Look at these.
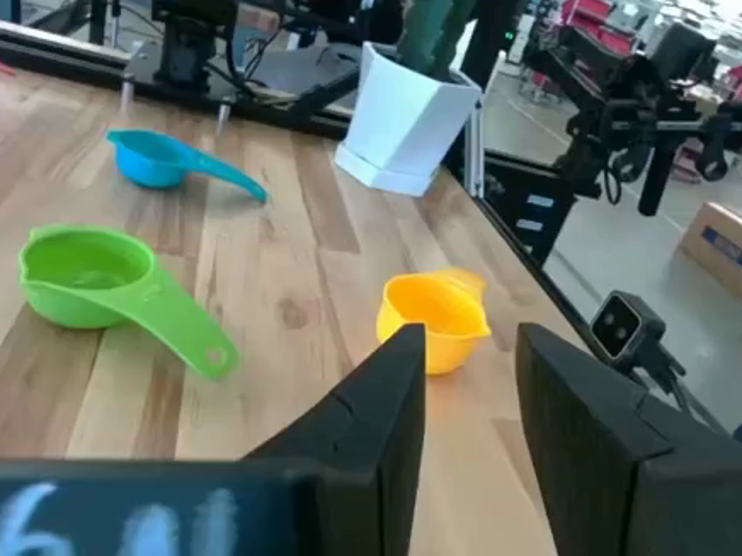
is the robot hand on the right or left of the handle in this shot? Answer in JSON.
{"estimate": "right"}
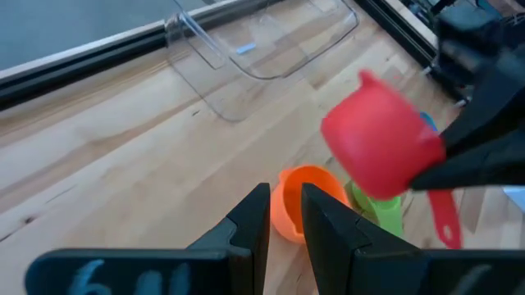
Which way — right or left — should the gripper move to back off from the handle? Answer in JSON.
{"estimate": "left"}
